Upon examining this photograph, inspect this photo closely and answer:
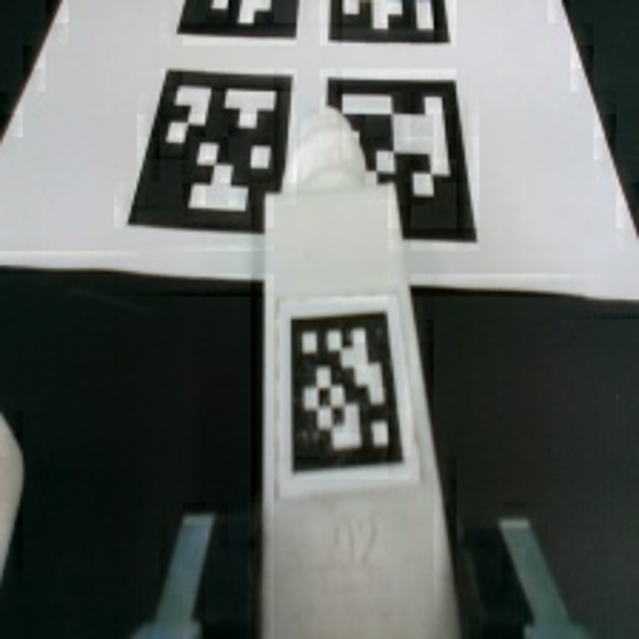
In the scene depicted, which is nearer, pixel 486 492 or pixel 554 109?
pixel 486 492

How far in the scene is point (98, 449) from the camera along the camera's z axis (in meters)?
0.11

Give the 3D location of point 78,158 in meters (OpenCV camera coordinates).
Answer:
(-0.083, -0.030, 0.154)

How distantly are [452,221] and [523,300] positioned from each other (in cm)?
2.6

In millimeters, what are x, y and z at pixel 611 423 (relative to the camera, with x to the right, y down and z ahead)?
(74, 16, 116)

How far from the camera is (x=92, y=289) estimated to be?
5.19 inches

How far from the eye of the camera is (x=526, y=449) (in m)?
0.11

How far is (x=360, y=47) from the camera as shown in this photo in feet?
0.59

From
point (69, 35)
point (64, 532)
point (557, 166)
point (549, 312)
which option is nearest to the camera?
point (64, 532)

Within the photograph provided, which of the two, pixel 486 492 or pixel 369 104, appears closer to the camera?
pixel 486 492

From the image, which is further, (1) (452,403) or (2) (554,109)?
(2) (554,109)

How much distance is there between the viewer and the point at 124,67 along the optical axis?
174mm

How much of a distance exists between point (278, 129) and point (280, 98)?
1.1 cm

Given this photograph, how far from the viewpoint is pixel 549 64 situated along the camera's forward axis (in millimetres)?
176

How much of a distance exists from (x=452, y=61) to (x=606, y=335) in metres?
0.08

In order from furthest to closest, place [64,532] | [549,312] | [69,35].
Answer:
[69,35], [549,312], [64,532]

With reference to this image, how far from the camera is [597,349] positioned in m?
0.12

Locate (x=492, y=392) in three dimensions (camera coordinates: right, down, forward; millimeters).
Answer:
(44, 12, 119)

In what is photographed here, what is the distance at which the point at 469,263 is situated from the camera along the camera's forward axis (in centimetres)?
13.6

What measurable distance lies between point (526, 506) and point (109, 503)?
0.10 metres

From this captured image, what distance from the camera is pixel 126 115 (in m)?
0.16

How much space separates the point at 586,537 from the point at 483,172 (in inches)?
2.91

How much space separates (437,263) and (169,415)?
8.0 centimetres
